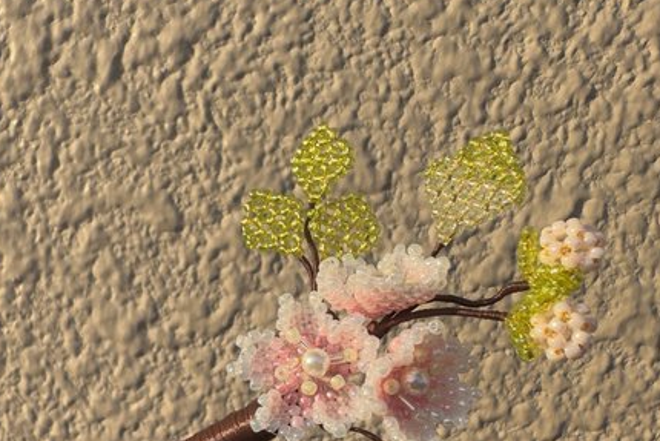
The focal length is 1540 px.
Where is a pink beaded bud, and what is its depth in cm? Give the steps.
Location: (571, 245)
Edge pixels: (539, 240), (602, 249)
Apparent size = sqrt((602 - 539)**2 + (249 - 240)**2) = 64 px
Real size ~ 1.2 cm
Depth = focal length * real size / apparent size = 1540 * 1.2 / 64 = 28.9 cm
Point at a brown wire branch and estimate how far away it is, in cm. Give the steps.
Location: (448, 309)
Edge pixels: (367, 326), (528, 288)
Apparent size = sqrt((528 - 367)**2 + (326 - 288)**2) = 165 px
Real size ~ 3.2 cm
Depth = focal length * real size / apparent size = 1540 * 3.2 / 165 = 29.9 cm
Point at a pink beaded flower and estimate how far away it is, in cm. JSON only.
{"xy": [307, 369], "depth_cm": 28.6}
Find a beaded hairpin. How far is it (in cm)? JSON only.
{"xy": [421, 352], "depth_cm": 28.8}
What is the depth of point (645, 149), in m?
0.405
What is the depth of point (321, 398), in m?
0.289
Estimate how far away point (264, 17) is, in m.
0.405
